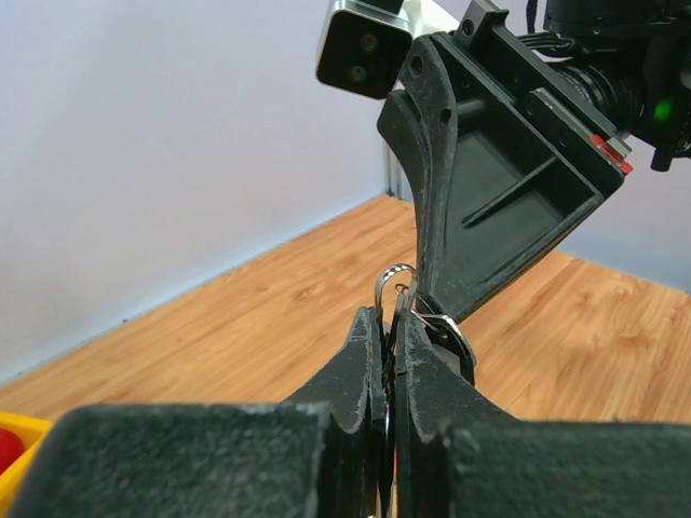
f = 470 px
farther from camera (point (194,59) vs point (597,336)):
point (194,59)
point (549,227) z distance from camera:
16.6 cm
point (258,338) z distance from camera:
66.6 cm
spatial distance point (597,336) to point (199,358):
53.9 cm
